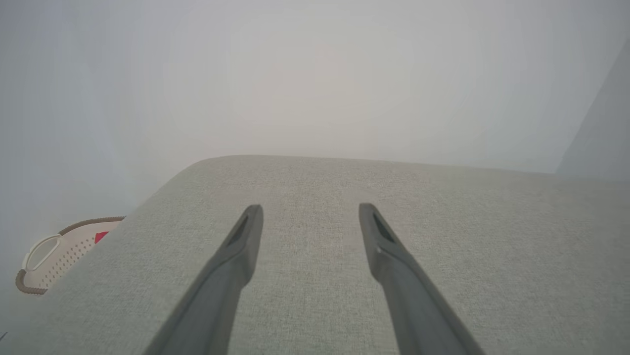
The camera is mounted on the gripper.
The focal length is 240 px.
Query: What depth does the camera see the pale perforated basket near (53, 251) at, in centimeters? No need to be exact.
Result: 54
Query: Depth reading at the spot at (142, 297), in centimeters? No need to be exact.
Result: 23
Query: What's the length of the vector from the pale perforated basket near (53, 251) to the spot at (69, 321), in centimeters? No need to be exact.
Result: 50
